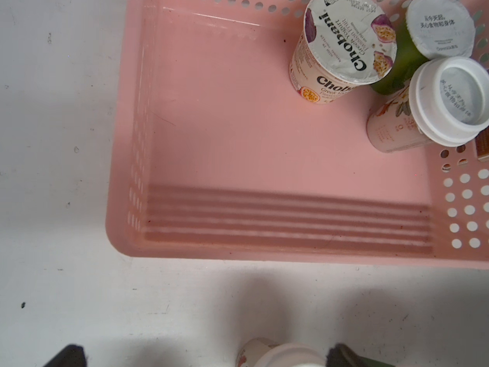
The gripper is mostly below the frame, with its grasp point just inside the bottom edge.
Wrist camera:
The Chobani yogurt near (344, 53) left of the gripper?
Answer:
no
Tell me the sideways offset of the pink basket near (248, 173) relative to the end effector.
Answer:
4.1 cm to the right.
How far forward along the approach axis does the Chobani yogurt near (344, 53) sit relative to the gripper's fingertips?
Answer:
Around 20.6 cm to go.
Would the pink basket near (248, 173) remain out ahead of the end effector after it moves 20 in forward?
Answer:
no
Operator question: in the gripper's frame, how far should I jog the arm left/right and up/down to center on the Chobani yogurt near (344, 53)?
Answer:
It's 12.4 cm to the right and 9.7 cm up in the gripper's frame.
